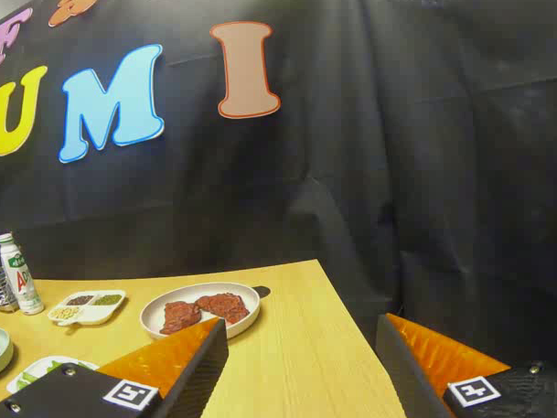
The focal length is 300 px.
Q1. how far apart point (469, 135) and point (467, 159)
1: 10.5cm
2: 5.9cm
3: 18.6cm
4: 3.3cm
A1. 2

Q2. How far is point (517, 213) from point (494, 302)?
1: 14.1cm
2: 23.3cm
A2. 2

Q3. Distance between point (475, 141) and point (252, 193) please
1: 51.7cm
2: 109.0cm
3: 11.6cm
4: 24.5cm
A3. 1

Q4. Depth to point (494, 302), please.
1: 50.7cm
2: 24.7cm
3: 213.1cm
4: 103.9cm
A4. 1

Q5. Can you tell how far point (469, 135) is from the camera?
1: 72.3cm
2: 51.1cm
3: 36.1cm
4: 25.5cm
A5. 2

